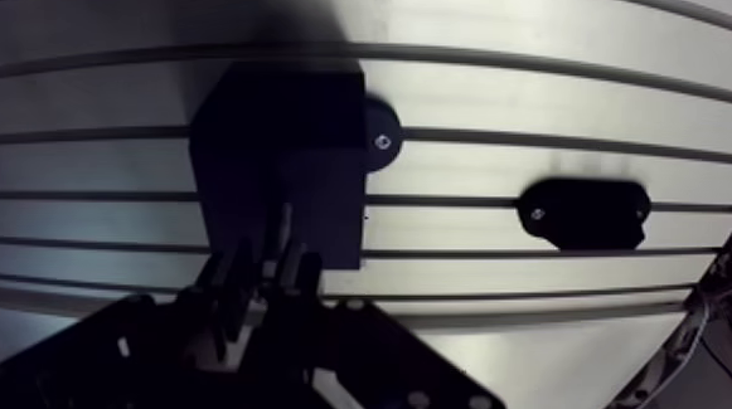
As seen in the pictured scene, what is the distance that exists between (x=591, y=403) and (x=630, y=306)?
0.187 metres

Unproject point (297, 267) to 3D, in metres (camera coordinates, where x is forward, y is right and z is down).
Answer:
(0.159, -0.023, 0.021)

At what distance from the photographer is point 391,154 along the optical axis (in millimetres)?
269

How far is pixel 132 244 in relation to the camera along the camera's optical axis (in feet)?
1.080

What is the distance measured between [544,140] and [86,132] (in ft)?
0.932

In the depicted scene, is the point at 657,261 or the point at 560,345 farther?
the point at 560,345

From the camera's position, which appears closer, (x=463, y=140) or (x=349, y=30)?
(x=349, y=30)

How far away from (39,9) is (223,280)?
0.195 meters

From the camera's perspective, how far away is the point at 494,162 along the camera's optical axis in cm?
28.7

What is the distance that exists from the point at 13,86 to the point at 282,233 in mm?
204

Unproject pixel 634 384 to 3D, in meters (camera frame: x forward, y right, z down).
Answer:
(0.488, 0.325, 0.216)

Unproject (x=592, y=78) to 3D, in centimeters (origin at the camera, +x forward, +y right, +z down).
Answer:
(24.8, 13.0, -7.2)

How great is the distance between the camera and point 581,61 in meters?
0.240

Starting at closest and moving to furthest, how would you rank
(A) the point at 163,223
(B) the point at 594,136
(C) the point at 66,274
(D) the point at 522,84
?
1. (D) the point at 522,84
2. (B) the point at 594,136
3. (A) the point at 163,223
4. (C) the point at 66,274

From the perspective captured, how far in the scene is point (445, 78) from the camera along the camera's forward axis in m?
0.248

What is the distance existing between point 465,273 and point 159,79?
0.250 metres

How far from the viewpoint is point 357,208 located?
0.213m

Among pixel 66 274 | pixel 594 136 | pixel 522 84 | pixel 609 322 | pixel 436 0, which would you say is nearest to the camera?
pixel 436 0

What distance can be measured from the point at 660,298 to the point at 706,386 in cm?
192.8

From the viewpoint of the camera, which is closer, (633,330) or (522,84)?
(522,84)

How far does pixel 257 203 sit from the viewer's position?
0.687 feet

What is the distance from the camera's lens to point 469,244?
1.092 ft

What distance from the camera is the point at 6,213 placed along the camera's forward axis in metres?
0.299
